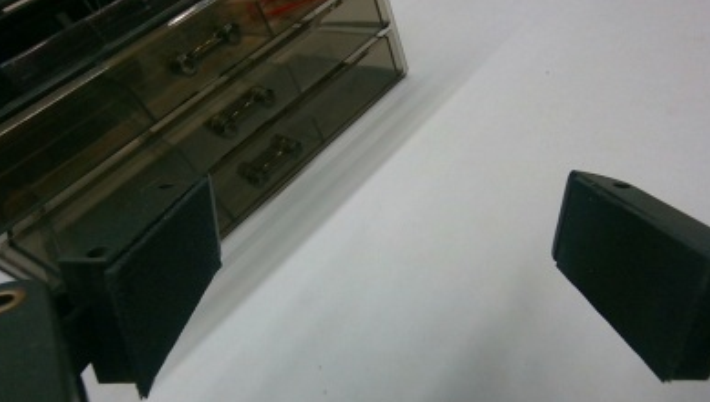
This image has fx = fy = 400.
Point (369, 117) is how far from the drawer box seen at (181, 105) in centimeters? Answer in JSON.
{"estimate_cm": 11.5}
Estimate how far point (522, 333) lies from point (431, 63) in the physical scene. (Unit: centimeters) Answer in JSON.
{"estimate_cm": 20.5}
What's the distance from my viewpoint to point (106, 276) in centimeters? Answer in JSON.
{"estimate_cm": 6.2}
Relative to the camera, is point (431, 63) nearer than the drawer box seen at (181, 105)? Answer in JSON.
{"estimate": false}
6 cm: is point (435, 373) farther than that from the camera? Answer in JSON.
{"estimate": true}
